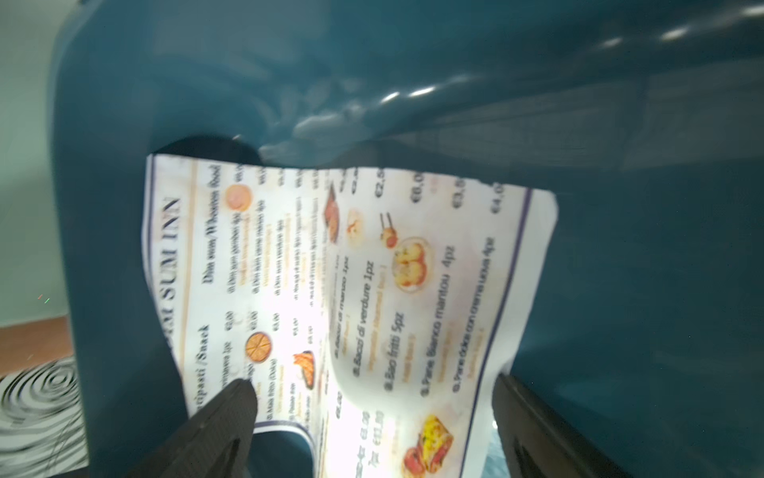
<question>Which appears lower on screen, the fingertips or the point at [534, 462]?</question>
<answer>The point at [534, 462] is lower in the photo.</answer>
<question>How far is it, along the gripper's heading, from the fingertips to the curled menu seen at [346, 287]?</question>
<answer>About 0.9 in along the axis.</answer>
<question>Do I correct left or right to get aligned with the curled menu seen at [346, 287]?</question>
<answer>I'm going with left.</answer>
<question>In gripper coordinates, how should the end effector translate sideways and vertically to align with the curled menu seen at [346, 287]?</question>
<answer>It's 0.5 in left and 1.0 in up.</answer>
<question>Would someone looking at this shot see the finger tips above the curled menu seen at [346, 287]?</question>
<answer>No.</answer>
